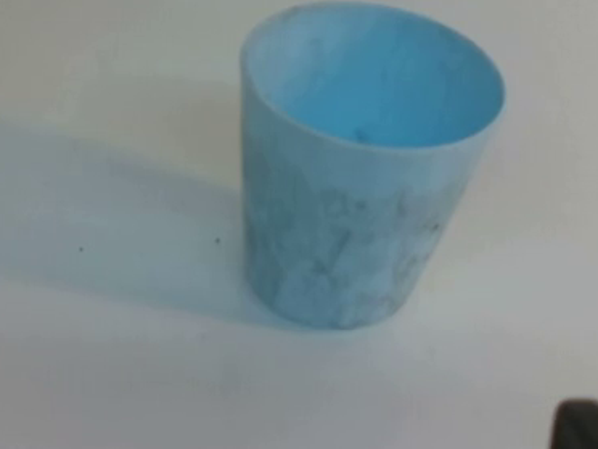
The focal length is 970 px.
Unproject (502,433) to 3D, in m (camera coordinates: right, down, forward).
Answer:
(0.063, 0.066, 0.314)

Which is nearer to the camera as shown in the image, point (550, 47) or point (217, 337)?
point (217, 337)

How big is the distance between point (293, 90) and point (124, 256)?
8.4cm

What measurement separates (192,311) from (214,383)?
0.103 ft

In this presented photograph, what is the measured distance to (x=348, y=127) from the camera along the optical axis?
34.5 centimetres

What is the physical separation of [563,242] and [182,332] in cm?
15.8

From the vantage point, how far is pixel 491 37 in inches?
19.67

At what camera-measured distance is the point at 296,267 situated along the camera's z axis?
316mm

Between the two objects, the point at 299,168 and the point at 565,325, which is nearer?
the point at 299,168

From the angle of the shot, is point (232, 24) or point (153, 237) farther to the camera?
point (232, 24)

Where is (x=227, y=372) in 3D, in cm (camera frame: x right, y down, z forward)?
(-2.3, 4.7, 31.2)

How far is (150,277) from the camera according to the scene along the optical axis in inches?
13.31

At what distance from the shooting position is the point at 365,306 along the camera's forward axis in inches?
12.95

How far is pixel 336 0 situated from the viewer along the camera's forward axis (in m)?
0.51

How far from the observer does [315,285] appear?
1.046ft

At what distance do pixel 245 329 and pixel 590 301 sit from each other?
5.09 inches

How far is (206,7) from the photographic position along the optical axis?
0.48 m

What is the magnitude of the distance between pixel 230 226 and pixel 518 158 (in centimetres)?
13.7

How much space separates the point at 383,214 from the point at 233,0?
0.24 meters

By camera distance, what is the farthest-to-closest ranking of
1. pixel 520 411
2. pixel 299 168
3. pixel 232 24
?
pixel 232 24
pixel 520 411
pixel 299 168

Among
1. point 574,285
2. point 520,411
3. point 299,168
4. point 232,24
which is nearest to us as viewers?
point 299,168

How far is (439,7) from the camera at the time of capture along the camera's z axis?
0.52 meters

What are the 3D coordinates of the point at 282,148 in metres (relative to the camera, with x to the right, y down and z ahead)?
(-0.005, -0.022, 0.281)
